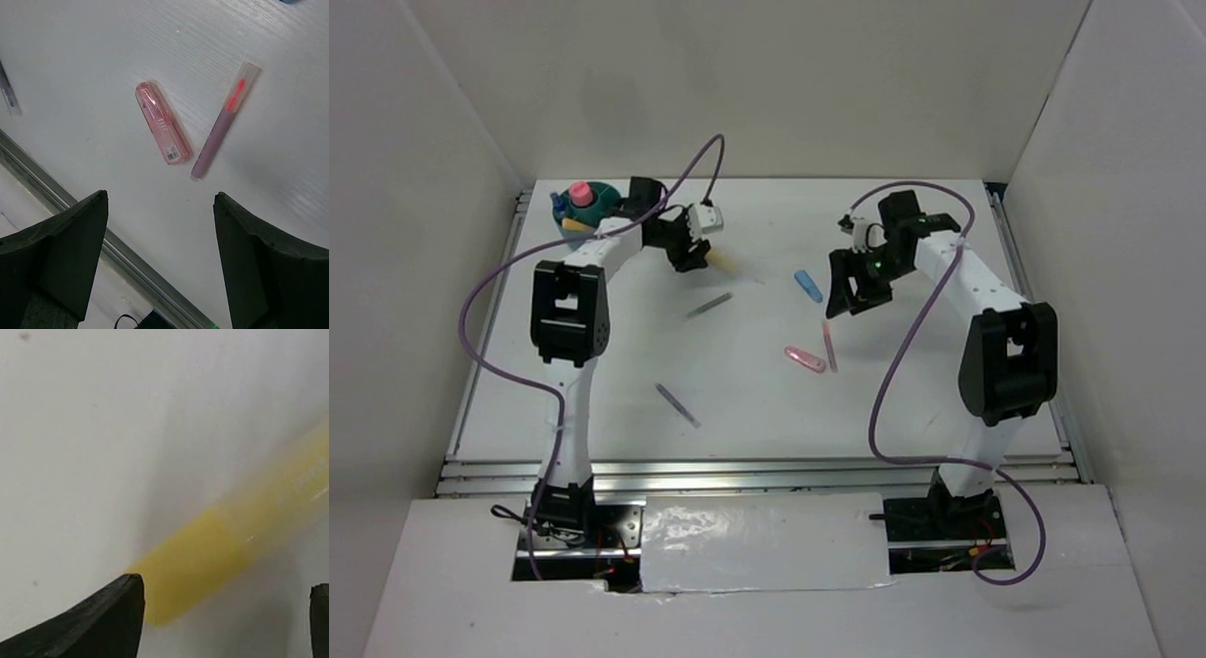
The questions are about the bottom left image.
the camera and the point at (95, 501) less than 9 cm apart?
no

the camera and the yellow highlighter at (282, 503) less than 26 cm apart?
yes

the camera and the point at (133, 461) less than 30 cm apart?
yes

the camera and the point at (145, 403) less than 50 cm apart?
yes

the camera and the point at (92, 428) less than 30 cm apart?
yes

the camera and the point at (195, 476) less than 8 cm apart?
no

